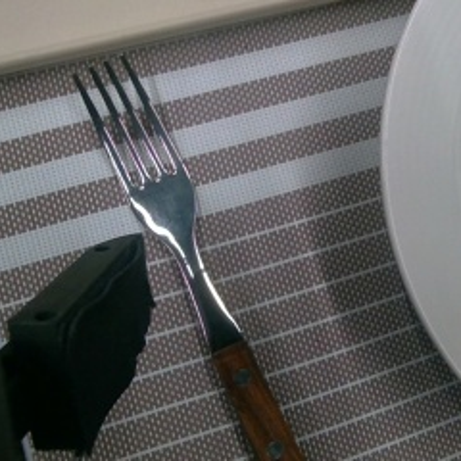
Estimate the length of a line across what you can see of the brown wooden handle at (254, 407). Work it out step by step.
Actual span ≈ 1.3 cm
Endpoints: (239, 415), (273, 398)
Span in the image = √((273 − 239)² + (415 − 398)²) = 38 px
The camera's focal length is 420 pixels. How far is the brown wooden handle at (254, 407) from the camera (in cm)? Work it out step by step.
Distance from the camera = focal length × actual span / span in the image = 420 × 1.3 / 38 = 14.4 cm
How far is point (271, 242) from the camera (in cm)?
15.9
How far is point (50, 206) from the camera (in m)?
0.151
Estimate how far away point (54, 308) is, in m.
0.066
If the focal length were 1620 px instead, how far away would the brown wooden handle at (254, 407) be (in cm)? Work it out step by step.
Distance from the camera = focal length × actual span / span in the image = 1620 × 1.3 / 38 = 55.4 cm
